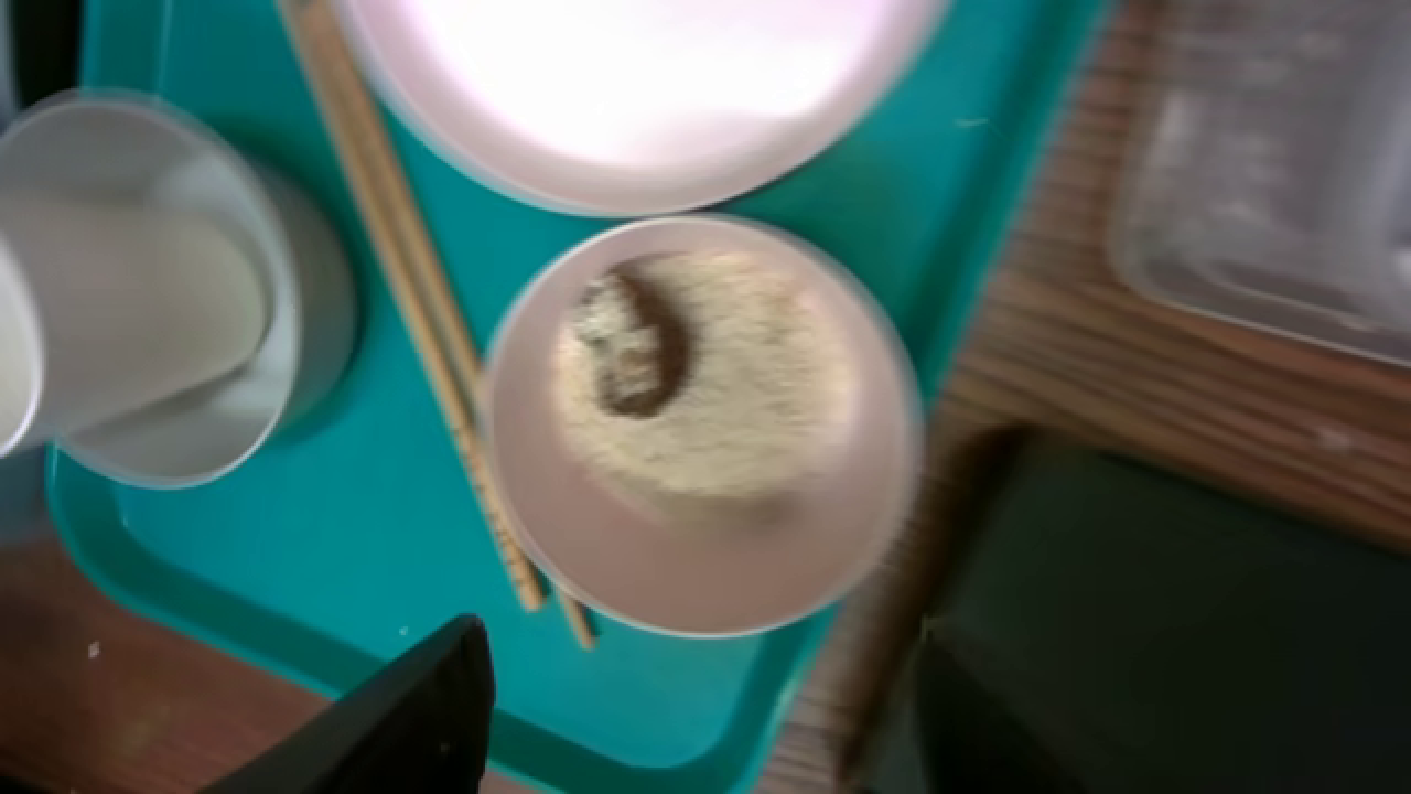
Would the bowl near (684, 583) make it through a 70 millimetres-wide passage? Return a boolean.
false
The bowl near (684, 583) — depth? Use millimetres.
228 millimetres
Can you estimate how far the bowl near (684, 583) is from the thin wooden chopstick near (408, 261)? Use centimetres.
14.3 centimetres
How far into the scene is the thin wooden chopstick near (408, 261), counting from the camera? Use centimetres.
24.5 centimetres
